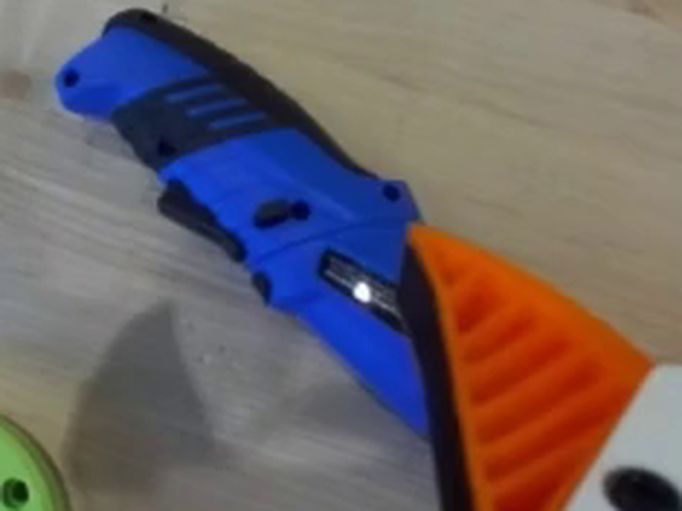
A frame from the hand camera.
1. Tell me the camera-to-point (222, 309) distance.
Around 30.5 cm.
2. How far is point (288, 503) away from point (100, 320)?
I get 7.3 cm.
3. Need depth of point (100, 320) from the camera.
I'd estimate 30.4 cm.
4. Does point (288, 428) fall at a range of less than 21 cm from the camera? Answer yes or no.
No.
